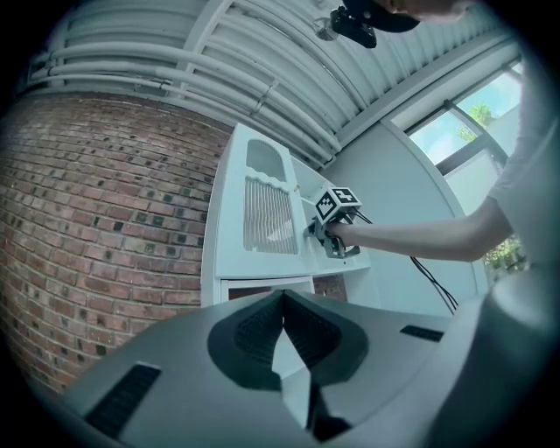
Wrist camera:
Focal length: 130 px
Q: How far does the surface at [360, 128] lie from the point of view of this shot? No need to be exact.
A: I'd say 120 cm.
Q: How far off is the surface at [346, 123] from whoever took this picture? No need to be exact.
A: 136 cm, roughly.
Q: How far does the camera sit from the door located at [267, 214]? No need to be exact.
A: About 38 cm from the camera.
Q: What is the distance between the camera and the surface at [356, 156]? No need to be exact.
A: It's roughly 130 cm from the lens.
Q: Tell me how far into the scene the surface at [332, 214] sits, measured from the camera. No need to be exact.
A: Approximately 32 cm.
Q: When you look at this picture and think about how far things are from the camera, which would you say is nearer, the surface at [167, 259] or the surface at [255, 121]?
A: The surface at [167, 259] is the nearer one.
